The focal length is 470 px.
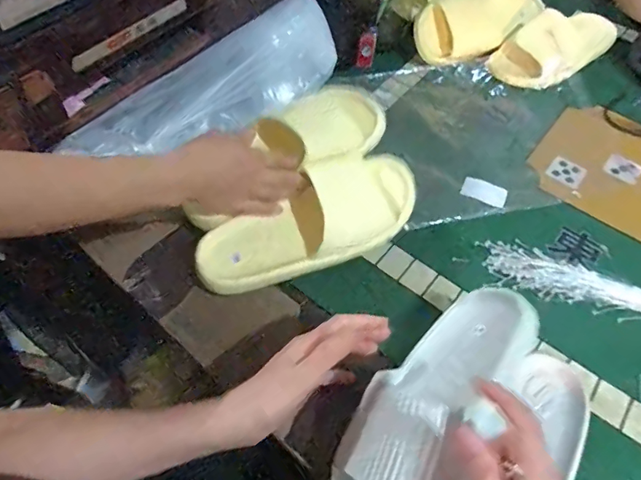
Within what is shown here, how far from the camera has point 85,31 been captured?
1.383ft

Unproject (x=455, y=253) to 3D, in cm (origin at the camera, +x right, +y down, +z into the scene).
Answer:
(15.8, 1.5, 57.0)

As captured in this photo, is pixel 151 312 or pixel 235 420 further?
pixel 151 312

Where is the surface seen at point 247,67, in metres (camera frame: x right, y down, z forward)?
(-0.096, -0.225, 0.597)

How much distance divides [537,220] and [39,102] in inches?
22.66

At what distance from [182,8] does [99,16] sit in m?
0.101

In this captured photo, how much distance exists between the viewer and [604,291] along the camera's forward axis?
1.797 feet

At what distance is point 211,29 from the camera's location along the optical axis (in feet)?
1.801

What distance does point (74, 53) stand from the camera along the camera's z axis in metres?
0.426

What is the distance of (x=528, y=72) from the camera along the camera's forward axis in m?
0.752

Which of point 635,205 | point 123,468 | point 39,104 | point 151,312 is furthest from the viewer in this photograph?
point 635,205

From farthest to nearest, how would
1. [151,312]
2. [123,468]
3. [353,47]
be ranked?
[353,47]
[151,312]
[123,468]

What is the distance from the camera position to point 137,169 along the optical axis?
1.191 ft

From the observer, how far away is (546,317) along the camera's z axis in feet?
1.767

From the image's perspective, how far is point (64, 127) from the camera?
472mm

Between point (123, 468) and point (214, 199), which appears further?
point (214, 199)

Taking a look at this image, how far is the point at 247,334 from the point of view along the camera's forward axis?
1.693 ft

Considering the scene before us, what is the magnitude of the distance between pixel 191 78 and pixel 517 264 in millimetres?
446

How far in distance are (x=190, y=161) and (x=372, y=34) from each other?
46.7cm

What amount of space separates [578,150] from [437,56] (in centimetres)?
26.0

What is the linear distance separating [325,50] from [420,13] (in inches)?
8.62

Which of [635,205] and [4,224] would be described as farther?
[635,205]

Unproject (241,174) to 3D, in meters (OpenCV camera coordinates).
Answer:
(-0.077, -0.064, 0.448)
